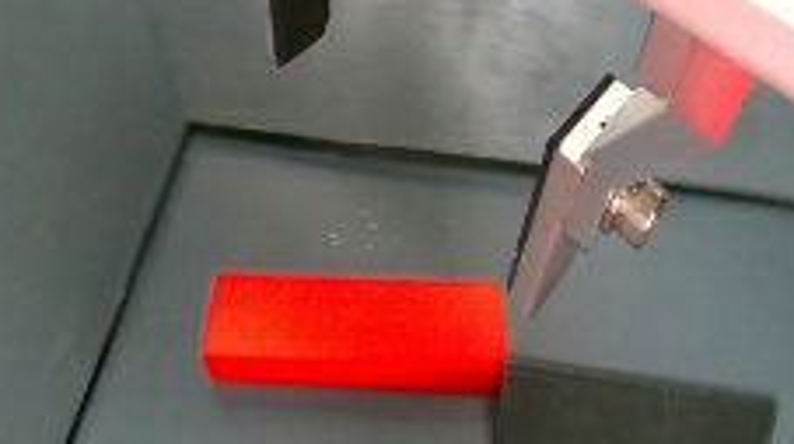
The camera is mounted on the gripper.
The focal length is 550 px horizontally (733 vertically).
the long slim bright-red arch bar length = 14.8cm.
